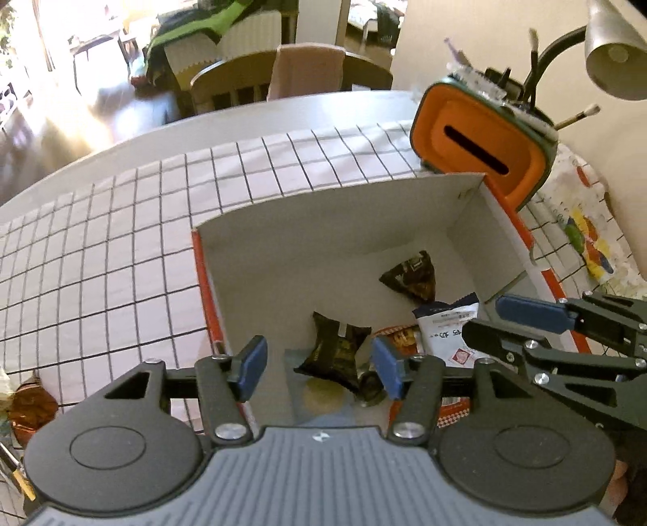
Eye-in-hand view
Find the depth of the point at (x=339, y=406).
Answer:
24.2 cm
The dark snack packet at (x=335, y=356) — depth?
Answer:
23.3 cm
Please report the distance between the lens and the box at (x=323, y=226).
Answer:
25.8 cm
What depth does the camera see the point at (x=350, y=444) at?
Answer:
5.6 cm
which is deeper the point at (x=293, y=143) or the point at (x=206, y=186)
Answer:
the point at (x=293, y=143)
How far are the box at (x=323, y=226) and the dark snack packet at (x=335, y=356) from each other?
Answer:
10.9 cm
